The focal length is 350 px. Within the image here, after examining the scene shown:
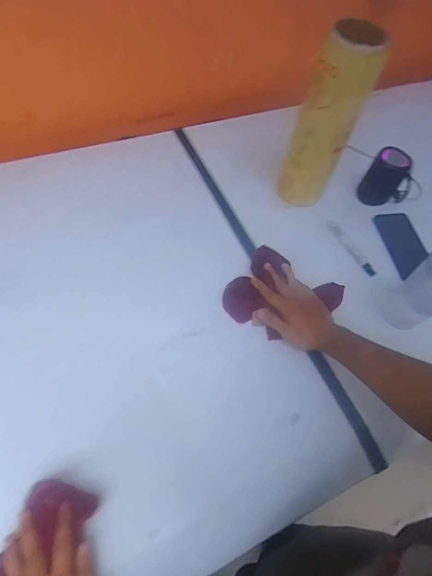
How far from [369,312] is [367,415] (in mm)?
229

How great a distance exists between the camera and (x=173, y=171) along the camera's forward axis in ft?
2.554

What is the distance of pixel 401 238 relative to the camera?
764 millimetres

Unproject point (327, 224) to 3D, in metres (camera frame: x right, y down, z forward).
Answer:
(0.243, -0.139, 0.757)

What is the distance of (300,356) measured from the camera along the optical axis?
1.989 ft

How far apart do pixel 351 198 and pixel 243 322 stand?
431 mm

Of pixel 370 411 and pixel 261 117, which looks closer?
pixel 370 411

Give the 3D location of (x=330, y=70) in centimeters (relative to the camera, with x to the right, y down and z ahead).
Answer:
(17.7, -33.6, 53.7)

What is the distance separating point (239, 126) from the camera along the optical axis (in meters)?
0.775

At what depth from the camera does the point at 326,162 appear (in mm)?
664

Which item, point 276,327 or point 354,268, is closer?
point 276,327

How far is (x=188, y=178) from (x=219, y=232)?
0.154m

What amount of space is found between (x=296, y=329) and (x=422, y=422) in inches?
8.48

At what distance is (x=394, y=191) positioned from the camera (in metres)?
0.819

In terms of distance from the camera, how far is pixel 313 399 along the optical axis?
0.567 metres

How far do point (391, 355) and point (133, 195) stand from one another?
0.587m

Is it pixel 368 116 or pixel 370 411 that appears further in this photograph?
pixel 368 116

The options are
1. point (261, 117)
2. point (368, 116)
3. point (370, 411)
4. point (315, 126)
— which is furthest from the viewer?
point (368, 116)

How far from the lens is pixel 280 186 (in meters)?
0.774

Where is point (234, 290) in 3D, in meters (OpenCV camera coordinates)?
(0.034, 0.005, 0.640)

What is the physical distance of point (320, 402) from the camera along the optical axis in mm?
567

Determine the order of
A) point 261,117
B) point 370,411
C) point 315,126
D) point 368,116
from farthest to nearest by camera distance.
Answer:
point 368,116 > point 261,117 > point 315,126 > point 370,411

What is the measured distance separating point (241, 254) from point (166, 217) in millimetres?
183
